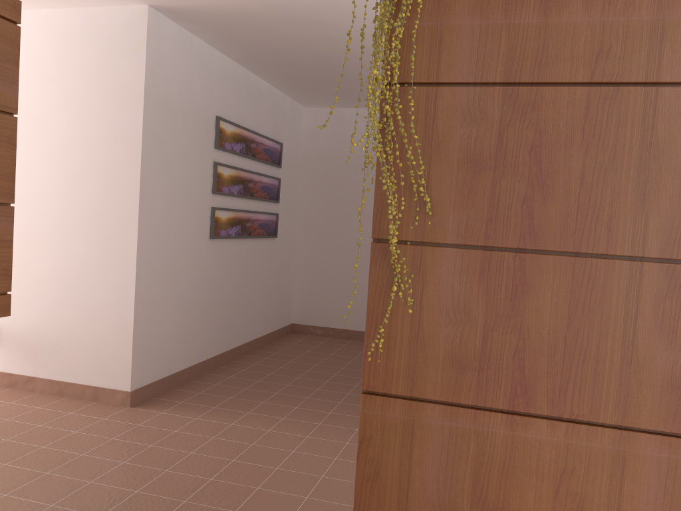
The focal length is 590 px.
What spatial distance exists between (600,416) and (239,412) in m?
2.74

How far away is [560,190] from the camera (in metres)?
1.41

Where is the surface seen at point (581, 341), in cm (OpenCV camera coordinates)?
(57, 21, 141)

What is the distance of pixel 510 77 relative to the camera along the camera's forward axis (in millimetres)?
1429

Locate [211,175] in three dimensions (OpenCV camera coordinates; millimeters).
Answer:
(-992, -618, 4547)

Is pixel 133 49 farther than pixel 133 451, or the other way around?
pixel 133 49

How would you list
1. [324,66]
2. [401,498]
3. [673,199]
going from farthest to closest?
[324,66]
[401,498]
[673,199]

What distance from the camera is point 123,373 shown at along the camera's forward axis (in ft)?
12.3

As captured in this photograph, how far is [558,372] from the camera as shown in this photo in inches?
56.0

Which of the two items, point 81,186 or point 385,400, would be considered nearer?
point 385,400

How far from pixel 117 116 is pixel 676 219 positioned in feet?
10.8

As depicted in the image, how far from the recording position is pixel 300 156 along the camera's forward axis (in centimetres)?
646

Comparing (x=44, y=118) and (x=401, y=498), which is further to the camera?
(x=44, y=118)

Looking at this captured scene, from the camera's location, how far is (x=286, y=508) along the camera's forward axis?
2.55 meters

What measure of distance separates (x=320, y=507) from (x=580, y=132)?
6.36 feet

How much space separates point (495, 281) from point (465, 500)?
1.84 feet

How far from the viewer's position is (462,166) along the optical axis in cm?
147

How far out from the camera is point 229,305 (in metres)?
5.03

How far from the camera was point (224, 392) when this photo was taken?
418 centimetres

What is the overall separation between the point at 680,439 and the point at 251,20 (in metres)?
3.36

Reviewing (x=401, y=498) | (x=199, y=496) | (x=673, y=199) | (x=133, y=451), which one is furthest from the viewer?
(x=133, y=451)

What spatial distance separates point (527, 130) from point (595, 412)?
2.27 feet

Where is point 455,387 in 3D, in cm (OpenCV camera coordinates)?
(29, 33, 149)
